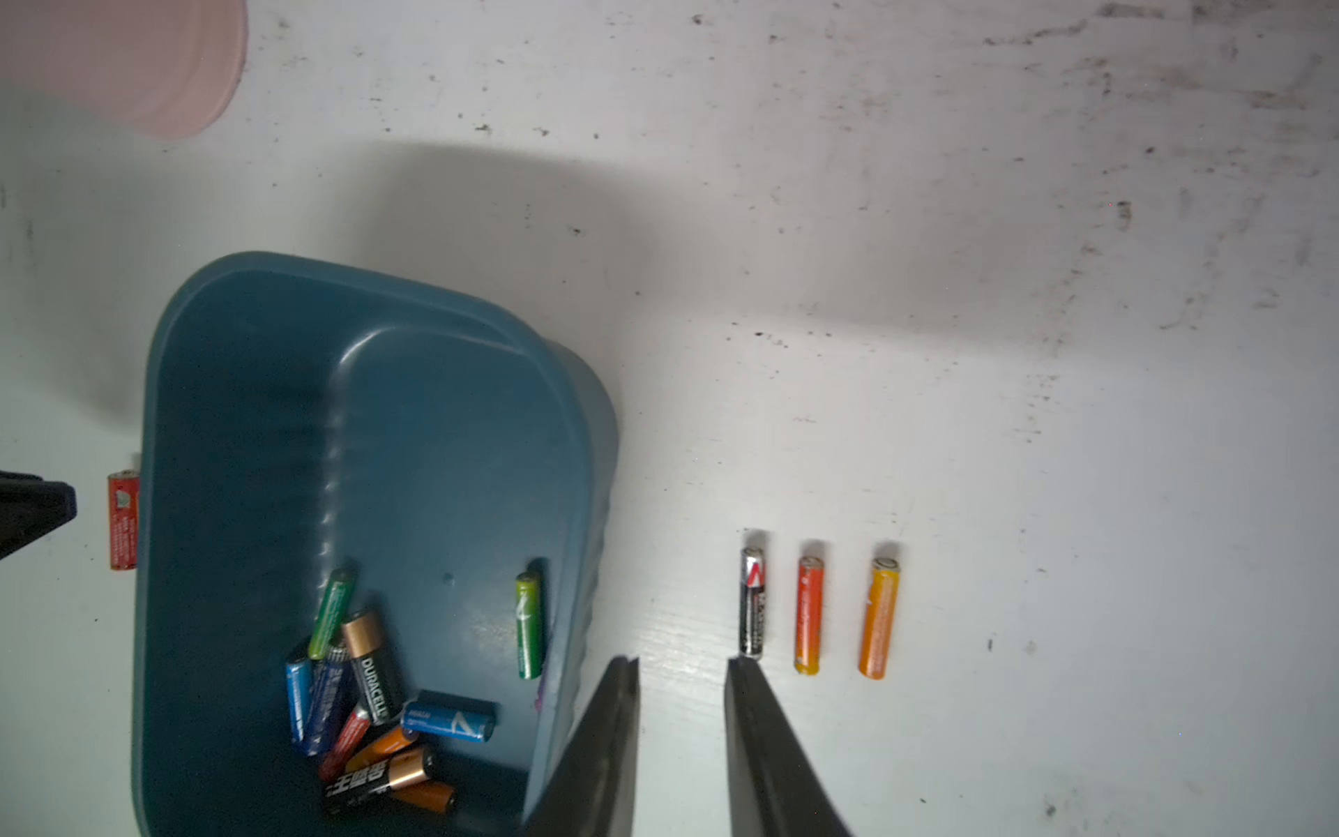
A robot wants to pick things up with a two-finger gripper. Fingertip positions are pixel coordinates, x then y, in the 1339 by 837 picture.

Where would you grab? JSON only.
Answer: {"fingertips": [[744, 678], [757, 506]]}

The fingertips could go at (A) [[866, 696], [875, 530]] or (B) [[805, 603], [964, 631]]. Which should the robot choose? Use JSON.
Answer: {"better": "A", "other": "blocked"}

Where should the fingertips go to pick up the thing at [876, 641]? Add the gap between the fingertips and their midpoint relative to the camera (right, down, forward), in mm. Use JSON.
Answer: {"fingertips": [[868, 692], [893, 536]], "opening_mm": 61, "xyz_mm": [84, 73, 186]}

